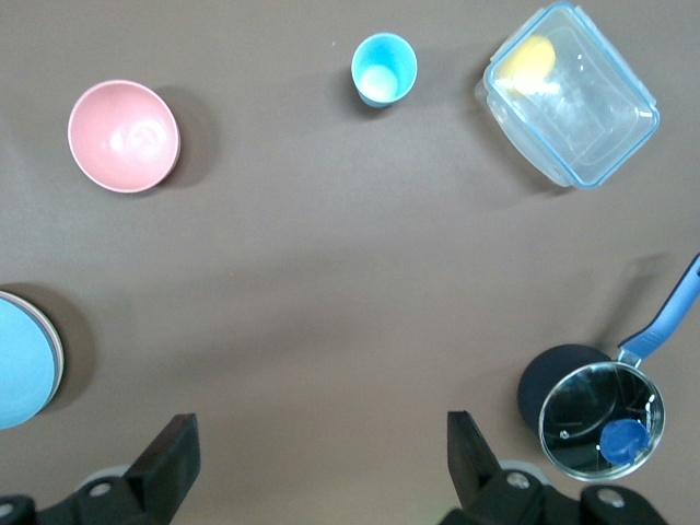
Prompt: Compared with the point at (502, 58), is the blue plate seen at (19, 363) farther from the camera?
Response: yes

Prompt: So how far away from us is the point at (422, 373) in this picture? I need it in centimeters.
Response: 63.2 centimeters

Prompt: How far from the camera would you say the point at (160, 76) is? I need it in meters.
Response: 0.563 meters

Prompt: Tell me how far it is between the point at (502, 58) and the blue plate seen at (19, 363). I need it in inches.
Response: 30.1 inches

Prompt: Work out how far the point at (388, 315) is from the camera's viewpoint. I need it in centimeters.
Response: 61.7 centimeters

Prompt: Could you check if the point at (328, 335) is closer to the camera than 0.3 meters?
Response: no

